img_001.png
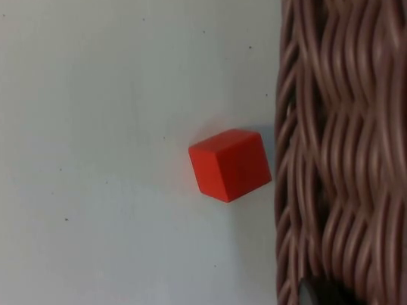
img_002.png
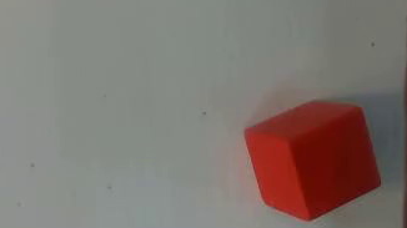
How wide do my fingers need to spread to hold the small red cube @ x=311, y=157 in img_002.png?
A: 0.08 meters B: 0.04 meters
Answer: B: 0.04 meters
